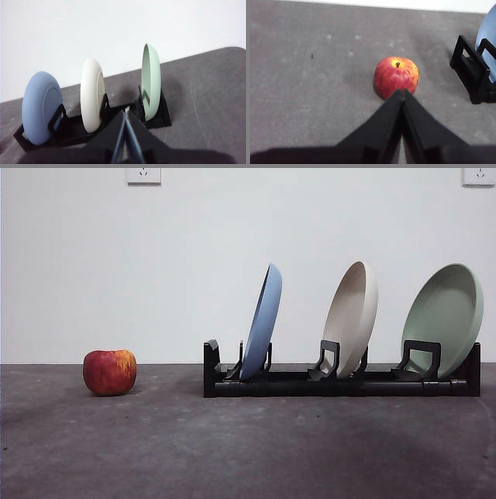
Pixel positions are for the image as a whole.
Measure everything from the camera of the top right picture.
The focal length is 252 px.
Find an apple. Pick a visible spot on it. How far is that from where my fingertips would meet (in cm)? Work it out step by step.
Where the fingertips would meet: at (403, 107), depth ≈ 12.3 cm
Apple: at (397, 76), depth ≈ 39.8 cm
Ahead = object depth - fingertip depth = 39.8 - 12.3 = 27.5 cm
Right of the fingertips ≈ -0.7 cm
Down from the fingertips ≈ 1.8 cm
Straight-line distance = sqrt(ahead^2 + right^2 + down^2) = sqrt(27.5^2 + (-0.7)^2 + 1.8^2) = 27.6 cm
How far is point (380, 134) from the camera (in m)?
0.09
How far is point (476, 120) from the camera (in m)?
0.42
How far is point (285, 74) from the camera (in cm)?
44.7
